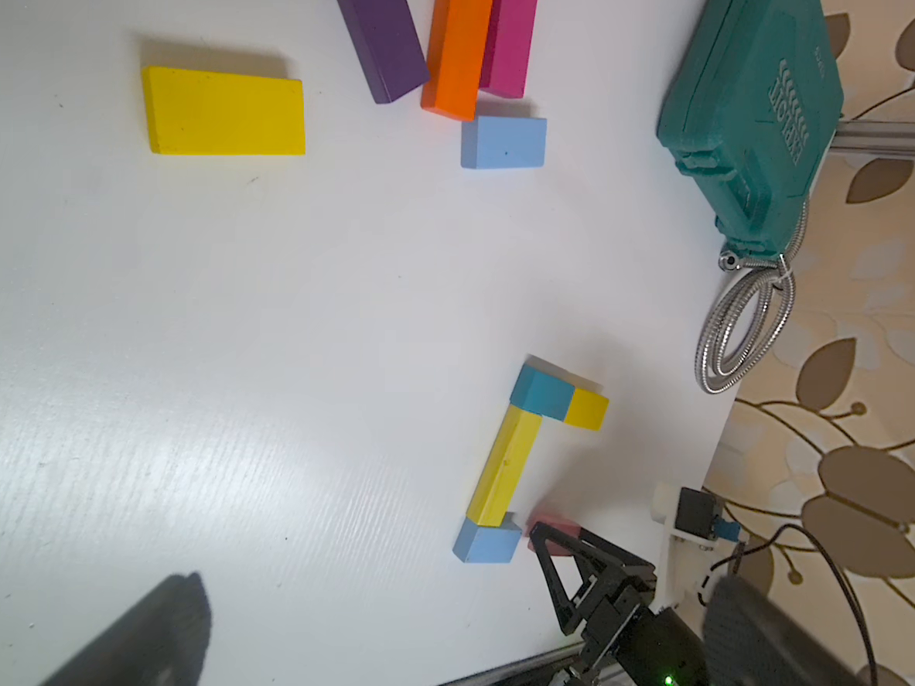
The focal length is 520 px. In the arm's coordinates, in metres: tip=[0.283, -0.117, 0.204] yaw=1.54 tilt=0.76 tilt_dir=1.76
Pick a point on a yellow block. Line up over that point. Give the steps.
Yellow block: at (213, 113)
Where the gripper would land: (165, 327)
Gap right in the picture ≈ 0.026 m
Gap up in the picture ≈ 0.083 m
Picture right, in the arm's axes = (cos(yaw), sin(yaw)) = (cos(1.54), sin(1.54)) = (0.031, 1.000)
Picture up, in the arm's axes = (-sin(yaw), cos(yaw)) = (-1.000, 0.031)
Move = gap right * picture right + gap up * picture up = 0.026 * (0.031, 1.000) + 0.083 * (-1.000, 0.031) = (-0.082, 0.029) m
Target = tip + move = (0.283, -0.117) + (-0.082, 0.029) = (0.201, -0.088) m
Distance to move = sqrt((-0.082)^2 + 0.029^2) = 0.087 m
Lined up to begin with (within 0.02 m)? 0.087 >= 0.02, so no
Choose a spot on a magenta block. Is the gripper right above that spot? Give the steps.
Magenta block: at (513, 16)
Where the gripper would land: (165, 327)
Gap right in the picture ≈ 0.191 m
Gap up in the picture ≈ 0.132 m
Picture right, in the arm's axes = (cos(yaw), sin(yaw)) = (cos(1.54), sin(1.54)) = (0.031, 1.000)
Picture up, in the arm's axes = (-sin(yaw), cos(yaw)) = (-1.000, 0.031)
Move = gap right * picture right + gap up * picture up = 0.191 * (0.031, 1.000) + 0.132 * (-1.000, 0.031) = (-0.126, 0.195) m
Target = tip + move = (0.283, -0.117) + (-0.126, 0.195) = (0.157, 0.078) m
Distance to move = sqrt((-0.126)^2 + 0.195^2) = 0.232 m
Lined up (within 0.02 m)? 0.232 >= 0.02, so no
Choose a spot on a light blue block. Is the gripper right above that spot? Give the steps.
Light blue block: at (502, 142)
Where the gripper would land: (165, 327)
Gap right in the picture ≈ 0.187 m
Gap up in the picture ≈ 0.069 m
Picture right, in the arm's axes = (cos(yaw), sin(yaw)) = (cos(1.54), sin(1.54)) = (0.031, 1.000)
Picture up, in the arm's axes = (-sin(yaw), cos(yaw)) = (-1.000, 0.031)
Move = gap right * picture right + gap up * picture up = 0.187 * (0.031, 1.000) + 0.069 * (-1.000, 0.031) = (-0.063, 0.189) m
Target = tip + move = (0.283, -0.117) + (-0.063, 0.189) = (0.220, 0.072) m
Distance to move = sqrt((-0.063)^2 + 0.189^2) = 0.199 m
Lined up (within 0.02 m)? 0.199 >= 0.02, so no
